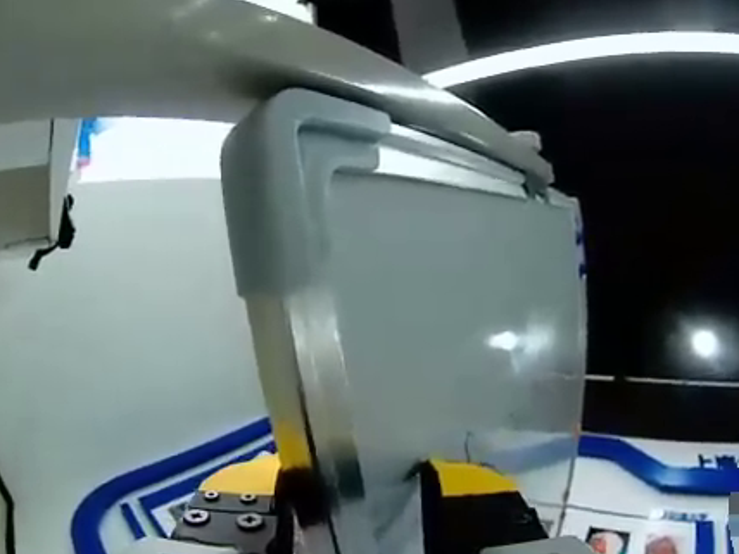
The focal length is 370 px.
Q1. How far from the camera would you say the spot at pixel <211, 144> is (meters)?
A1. 1.621 meters

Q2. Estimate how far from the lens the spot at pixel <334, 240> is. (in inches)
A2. 3.6 inches

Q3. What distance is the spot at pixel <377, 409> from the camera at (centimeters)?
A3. 10.1 centimeters

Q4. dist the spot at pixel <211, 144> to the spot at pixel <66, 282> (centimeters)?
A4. 96.5 centimeters

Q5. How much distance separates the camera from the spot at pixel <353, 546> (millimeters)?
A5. 87 millimeters

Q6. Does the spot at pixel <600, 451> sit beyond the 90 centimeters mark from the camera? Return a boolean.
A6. True

